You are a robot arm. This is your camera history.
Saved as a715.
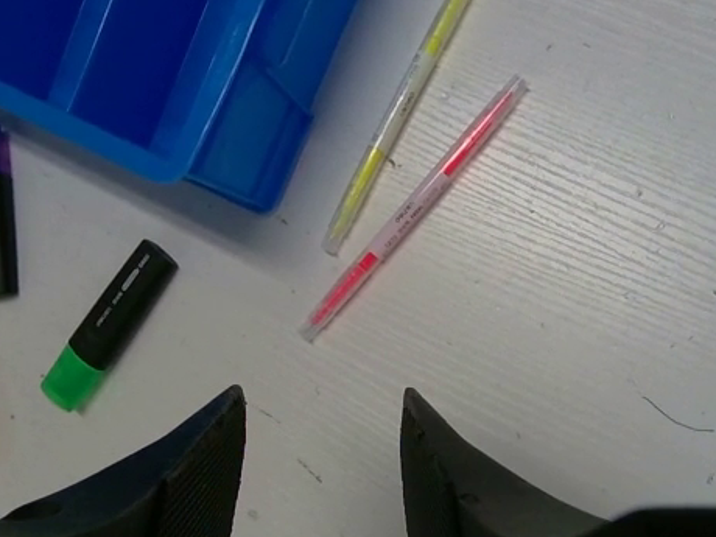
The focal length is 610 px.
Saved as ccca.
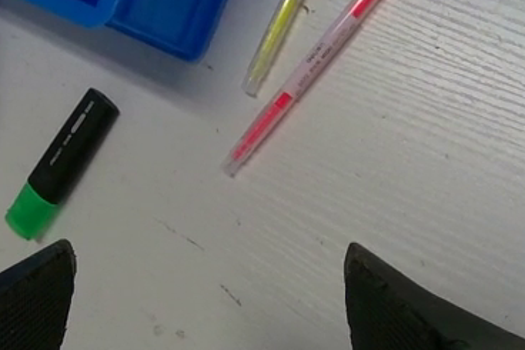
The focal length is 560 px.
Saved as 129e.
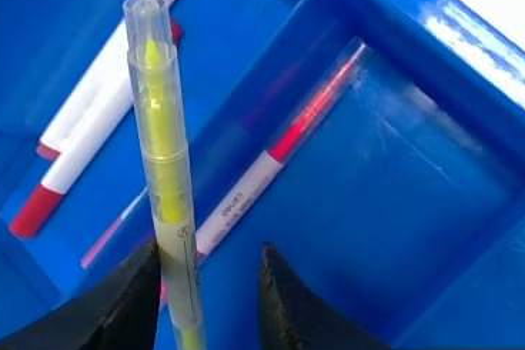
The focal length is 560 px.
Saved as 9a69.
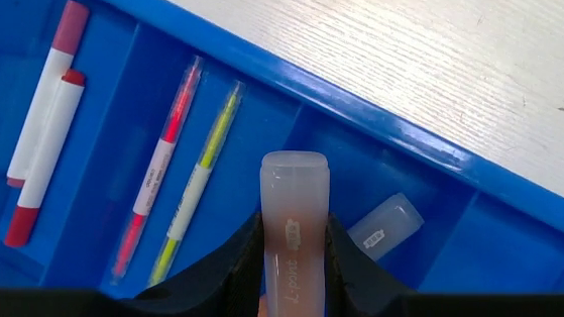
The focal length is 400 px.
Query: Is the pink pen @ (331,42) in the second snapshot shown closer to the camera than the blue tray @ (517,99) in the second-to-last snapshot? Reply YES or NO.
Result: NO
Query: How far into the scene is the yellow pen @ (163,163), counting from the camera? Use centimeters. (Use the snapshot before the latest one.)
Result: approximately 11.9 centimeters
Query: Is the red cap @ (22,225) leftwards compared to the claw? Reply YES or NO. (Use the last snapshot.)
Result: YES
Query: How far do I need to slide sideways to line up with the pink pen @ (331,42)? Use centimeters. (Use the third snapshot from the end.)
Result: right by 5.4 centimeters
